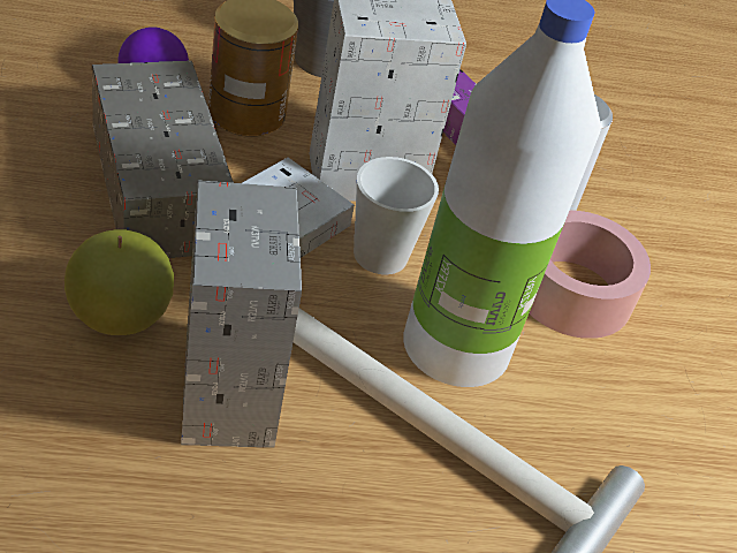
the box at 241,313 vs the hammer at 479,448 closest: The box.
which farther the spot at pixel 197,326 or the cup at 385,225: The cup at 385,225.
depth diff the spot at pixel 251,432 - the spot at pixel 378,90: -13.3 cm.
